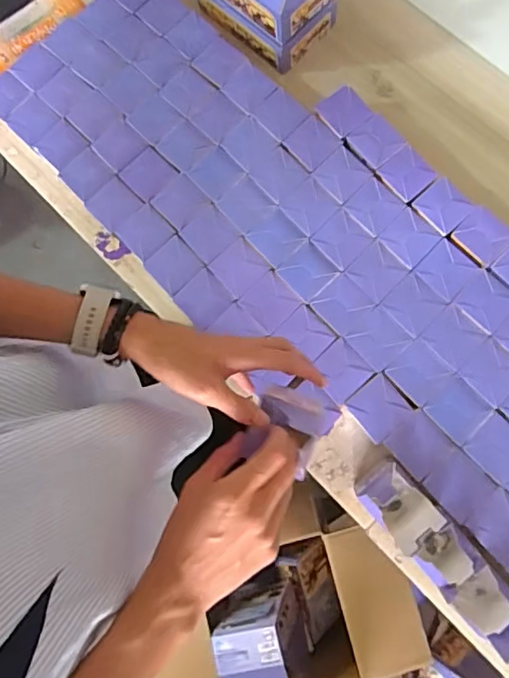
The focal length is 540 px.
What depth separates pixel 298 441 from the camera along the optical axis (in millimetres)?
465

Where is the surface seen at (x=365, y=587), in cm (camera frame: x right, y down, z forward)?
(21.6, 44.4, 110.7)

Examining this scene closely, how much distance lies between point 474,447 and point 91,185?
22.95 inches

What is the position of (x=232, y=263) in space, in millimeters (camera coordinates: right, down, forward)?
(-26, -110, 688)

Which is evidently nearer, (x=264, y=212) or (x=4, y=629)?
(x=4, y=629)

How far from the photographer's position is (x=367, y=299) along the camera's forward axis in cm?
66.5

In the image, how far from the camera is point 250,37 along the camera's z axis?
738 millimetres

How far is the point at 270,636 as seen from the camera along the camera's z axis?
3.504 feet

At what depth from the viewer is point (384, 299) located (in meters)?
0.66

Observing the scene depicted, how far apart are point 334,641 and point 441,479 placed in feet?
2.49

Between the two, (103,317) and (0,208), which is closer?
(103,317)

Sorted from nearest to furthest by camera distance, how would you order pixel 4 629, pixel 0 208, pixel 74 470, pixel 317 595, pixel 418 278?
pixel 4 629
pixel 74 470
pixel 418 278
pixel 317 595
pixel 0 208

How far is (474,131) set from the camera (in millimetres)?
725

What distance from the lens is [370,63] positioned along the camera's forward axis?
0.75m

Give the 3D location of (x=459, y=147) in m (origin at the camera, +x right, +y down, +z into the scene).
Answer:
(0.298, -0.289, 0.730)

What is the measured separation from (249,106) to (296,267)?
0.24 metres

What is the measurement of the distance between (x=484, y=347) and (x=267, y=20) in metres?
0.51

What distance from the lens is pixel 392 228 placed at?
2.180ft

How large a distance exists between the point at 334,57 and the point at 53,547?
2.379ft

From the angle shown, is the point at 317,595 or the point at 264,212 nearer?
the point at 264,212

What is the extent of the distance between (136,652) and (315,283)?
416 millimetres

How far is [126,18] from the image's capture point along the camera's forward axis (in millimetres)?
732

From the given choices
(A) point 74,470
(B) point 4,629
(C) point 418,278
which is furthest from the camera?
(C) point 418,278
